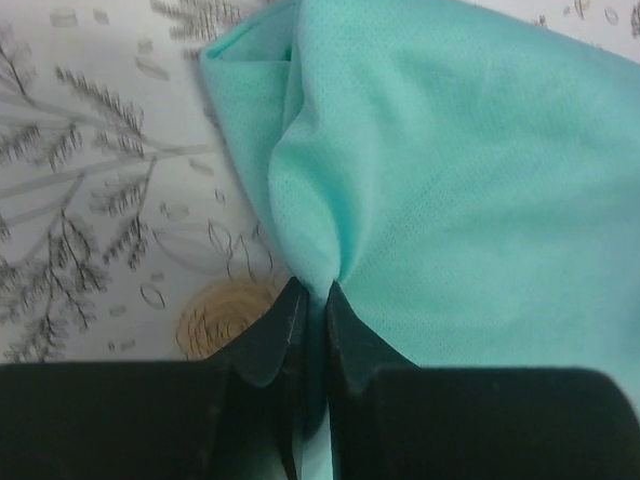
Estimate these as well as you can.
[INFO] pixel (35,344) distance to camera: 13 cm
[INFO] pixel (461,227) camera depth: 16 cm
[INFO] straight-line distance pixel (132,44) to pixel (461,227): 12 cm
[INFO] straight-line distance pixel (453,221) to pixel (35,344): 15 cm
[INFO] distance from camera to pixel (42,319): 13 cm
